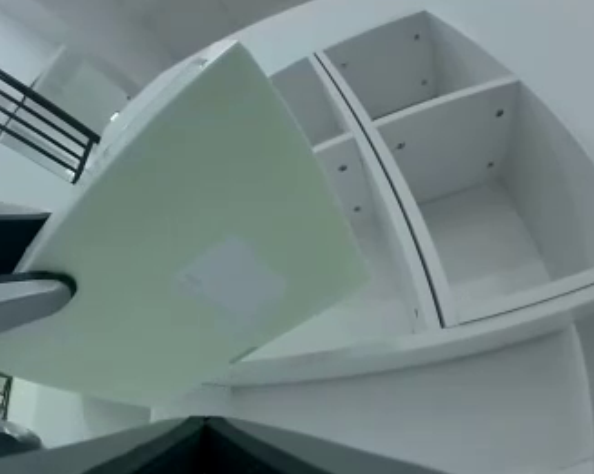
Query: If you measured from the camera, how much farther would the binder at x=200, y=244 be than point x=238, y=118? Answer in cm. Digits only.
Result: 3.3
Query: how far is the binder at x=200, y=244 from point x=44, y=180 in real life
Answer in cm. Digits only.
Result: 212.3
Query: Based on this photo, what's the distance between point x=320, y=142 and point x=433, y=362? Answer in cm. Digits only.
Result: 62.0
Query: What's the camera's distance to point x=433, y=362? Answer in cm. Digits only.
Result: 44.3
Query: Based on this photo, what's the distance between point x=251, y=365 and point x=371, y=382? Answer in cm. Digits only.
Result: 26.6
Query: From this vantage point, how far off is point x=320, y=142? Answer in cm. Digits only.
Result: 81.2
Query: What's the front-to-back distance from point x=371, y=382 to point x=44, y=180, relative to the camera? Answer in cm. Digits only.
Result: 92.2
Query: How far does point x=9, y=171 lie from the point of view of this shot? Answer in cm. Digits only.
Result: 116.1
